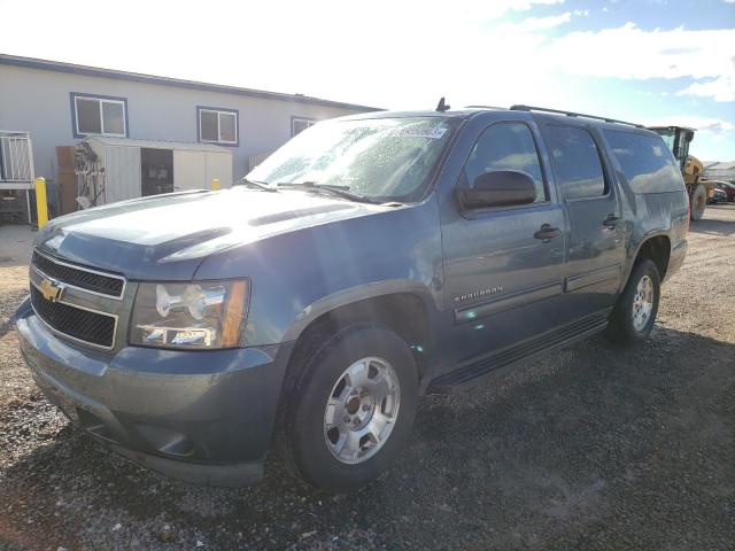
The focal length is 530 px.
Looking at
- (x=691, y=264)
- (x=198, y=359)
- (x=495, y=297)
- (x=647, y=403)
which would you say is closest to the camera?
(x=198, y=359)

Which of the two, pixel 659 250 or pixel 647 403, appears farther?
pixel 659 250

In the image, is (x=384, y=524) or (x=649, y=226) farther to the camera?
(x=649, y=226)

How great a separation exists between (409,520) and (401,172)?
5.86ft

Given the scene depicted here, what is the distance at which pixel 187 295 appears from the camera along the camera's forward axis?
6.81 feet

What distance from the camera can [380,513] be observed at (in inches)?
98.3

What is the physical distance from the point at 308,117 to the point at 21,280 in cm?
1373

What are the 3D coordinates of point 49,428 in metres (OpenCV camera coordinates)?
(-1.83, 0.88, 3.06)

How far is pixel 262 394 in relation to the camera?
2.13 meters

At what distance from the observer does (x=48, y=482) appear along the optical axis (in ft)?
8.45

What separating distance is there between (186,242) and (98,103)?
596 inches

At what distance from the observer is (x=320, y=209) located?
2676mm

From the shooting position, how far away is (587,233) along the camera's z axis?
3.87 m

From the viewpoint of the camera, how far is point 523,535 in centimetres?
238

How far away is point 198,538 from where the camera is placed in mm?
2256

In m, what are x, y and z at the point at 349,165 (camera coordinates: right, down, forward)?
(-0.11, -0.67, 3.24)

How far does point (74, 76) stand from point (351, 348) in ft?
50.7

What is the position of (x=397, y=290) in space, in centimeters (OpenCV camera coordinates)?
(15, 8, 259)

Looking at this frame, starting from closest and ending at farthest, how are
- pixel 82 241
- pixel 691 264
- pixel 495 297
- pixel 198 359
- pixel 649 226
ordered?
1. pixel 198 359
2. pixel 82 241
3. pixel 495 297
4. pixel 649 226
5. pixel 691 264

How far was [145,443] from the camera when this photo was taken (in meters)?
2.12

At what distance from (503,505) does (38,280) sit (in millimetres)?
2538

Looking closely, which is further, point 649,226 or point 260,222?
point 649,226

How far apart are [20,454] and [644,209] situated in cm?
486
